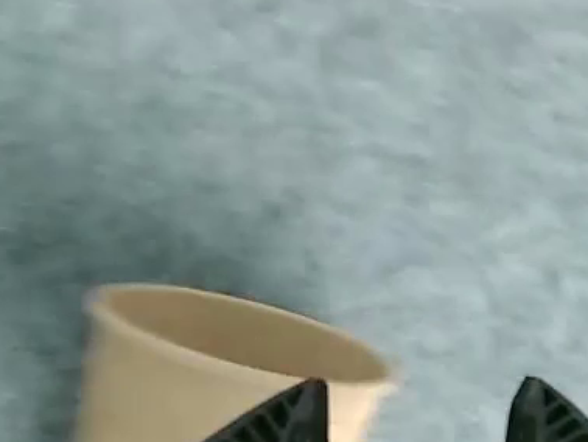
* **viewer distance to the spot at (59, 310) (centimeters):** 21
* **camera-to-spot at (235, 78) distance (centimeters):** 21
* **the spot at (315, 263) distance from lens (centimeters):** 21
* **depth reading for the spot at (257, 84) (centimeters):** 21
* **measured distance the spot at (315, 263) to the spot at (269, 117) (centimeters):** 4
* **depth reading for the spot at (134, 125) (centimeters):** 21
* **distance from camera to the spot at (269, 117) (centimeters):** 21
